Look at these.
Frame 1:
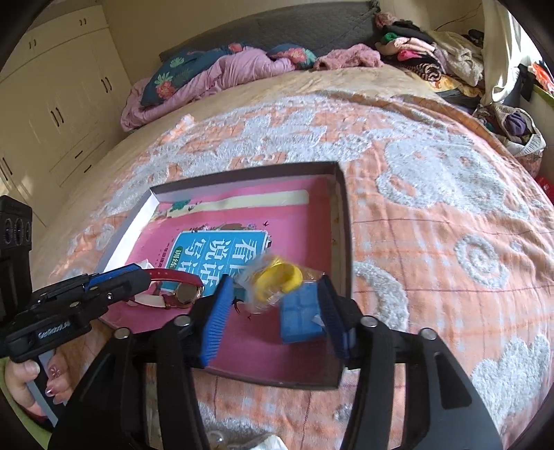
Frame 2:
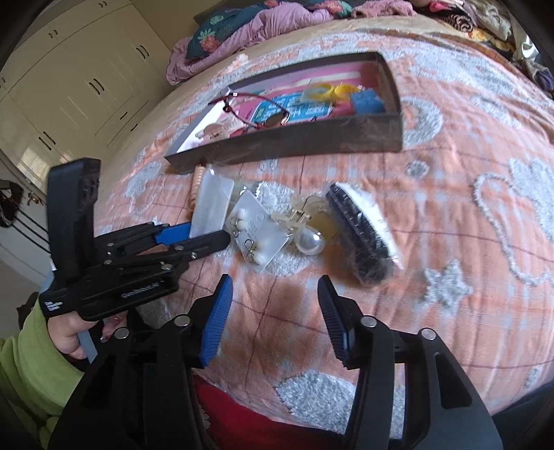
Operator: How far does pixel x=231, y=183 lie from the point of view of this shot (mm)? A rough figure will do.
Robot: 179
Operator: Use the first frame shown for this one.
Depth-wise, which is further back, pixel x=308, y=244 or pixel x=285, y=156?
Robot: pixel x=285, y=156
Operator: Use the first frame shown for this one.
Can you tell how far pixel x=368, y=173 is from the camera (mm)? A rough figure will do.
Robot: 261
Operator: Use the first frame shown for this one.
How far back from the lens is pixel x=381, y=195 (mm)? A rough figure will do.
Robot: 227
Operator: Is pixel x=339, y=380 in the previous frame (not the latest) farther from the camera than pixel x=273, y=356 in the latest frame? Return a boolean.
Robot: false
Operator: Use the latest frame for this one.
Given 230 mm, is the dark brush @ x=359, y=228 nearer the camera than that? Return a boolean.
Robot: true
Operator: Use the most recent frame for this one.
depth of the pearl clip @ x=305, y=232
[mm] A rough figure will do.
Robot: 145
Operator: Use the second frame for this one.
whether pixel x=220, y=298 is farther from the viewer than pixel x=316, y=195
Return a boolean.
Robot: false
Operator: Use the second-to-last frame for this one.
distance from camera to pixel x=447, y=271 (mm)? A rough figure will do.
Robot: 142
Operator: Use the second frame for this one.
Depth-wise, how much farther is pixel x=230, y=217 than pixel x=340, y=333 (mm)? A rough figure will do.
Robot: 110
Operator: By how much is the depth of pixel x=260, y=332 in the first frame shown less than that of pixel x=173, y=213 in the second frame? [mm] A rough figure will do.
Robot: 97
